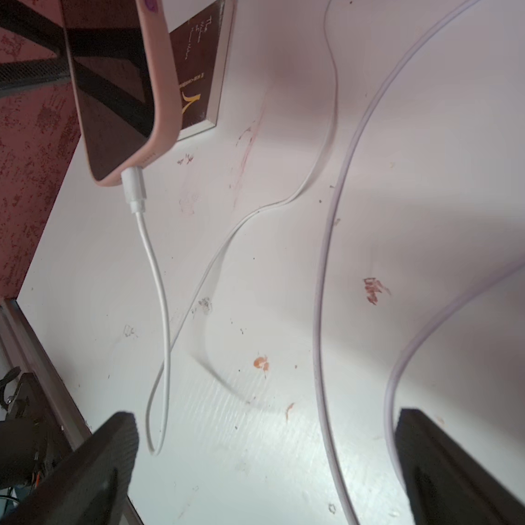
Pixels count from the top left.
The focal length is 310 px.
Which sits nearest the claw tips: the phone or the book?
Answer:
the phone
